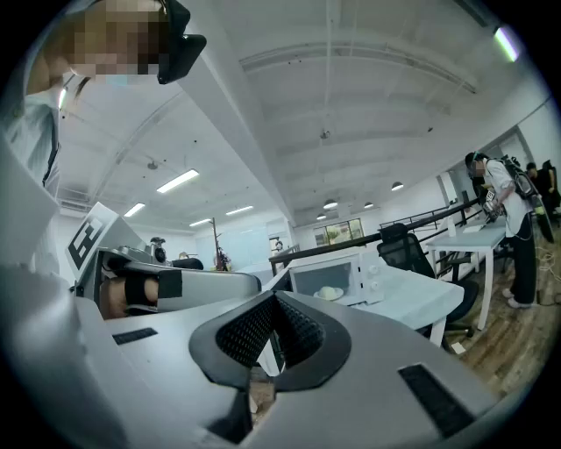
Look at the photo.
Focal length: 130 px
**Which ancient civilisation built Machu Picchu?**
The Inca

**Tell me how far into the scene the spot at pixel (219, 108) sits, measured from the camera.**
0.76 m.

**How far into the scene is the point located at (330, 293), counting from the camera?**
0.63 m.

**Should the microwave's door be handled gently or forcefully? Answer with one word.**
Gently

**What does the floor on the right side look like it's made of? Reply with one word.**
Wood

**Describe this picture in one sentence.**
A fisheye view past a dark-tipped gripper shows a bright room with a white microwave on a table, a black office chair, and people wearing gear on their heads.

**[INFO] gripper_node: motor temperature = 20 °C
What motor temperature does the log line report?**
The log reports a motor temperature of 20 °C.

